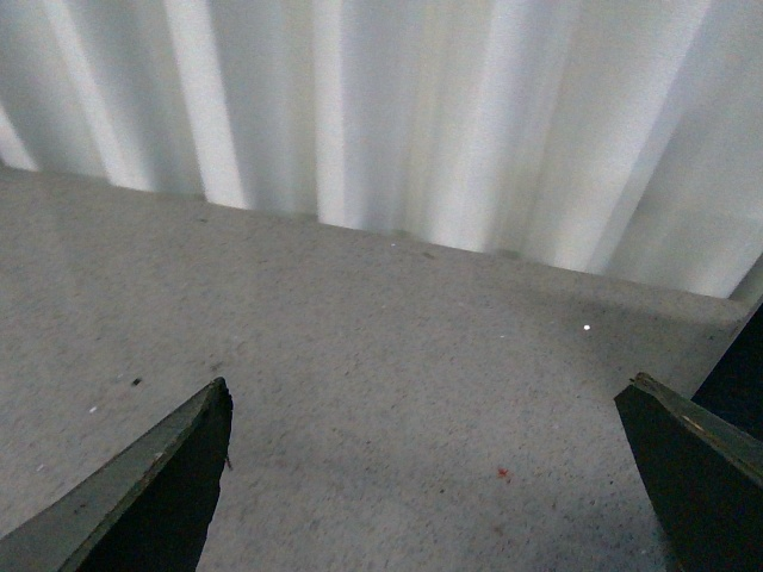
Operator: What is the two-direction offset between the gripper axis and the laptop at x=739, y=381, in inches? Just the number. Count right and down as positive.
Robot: 8.9, 5.4
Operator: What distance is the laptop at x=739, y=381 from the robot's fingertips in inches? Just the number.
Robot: 12.2
